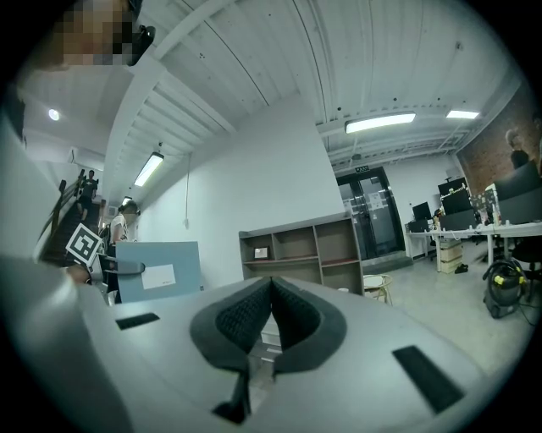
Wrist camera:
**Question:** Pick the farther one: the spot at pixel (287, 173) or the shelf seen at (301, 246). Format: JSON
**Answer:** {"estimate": "spot at pixel (287, 173)"}

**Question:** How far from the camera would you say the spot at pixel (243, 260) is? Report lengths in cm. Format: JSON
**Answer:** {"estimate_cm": 101.3}

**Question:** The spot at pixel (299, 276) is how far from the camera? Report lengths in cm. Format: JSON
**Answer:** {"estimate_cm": 90.9}

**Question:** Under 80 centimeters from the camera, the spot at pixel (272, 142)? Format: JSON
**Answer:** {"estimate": false}

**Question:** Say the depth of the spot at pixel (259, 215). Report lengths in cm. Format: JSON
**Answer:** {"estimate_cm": 114.8}

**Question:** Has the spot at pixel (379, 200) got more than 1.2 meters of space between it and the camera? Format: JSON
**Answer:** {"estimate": true}

